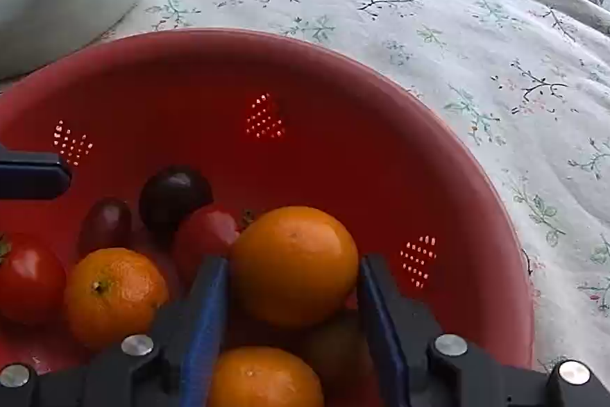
After mirroring the image horizontally, which of the two has the smaller x coordinate, the large orange at 295,260 or the red tomato at 21,272?
a. the red tomato
b. the large orange
Answer: b. the large orange
If the image is split into two equal columns numbered 0 and 1 from the right, which holds the red tomato at 21,272, column 0 or column 1?
a. column 0
b. column 1
Answer: b. column 1
